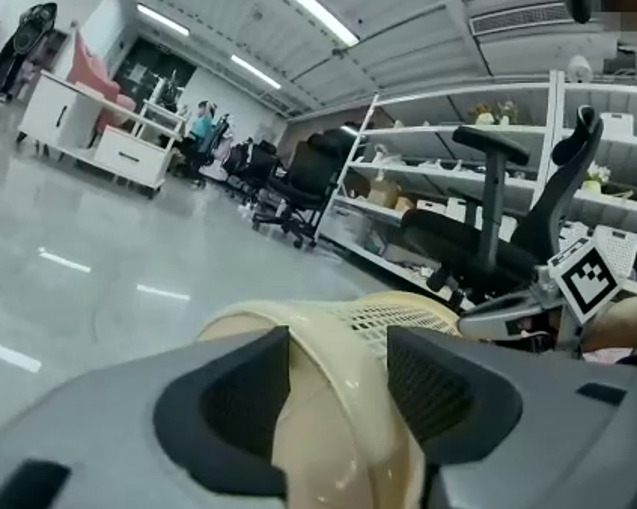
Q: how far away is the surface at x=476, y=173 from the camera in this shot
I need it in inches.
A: I'd say 52.0 in.
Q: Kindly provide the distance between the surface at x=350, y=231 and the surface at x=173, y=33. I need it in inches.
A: I get 233.6 in.
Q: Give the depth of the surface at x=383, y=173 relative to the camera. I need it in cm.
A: 200.5 cm or so.
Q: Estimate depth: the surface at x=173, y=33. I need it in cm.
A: The surface at x=173, y=33 sits about 318.7 cm away.
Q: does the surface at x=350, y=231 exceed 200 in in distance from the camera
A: No.
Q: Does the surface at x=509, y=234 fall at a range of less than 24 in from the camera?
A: No.
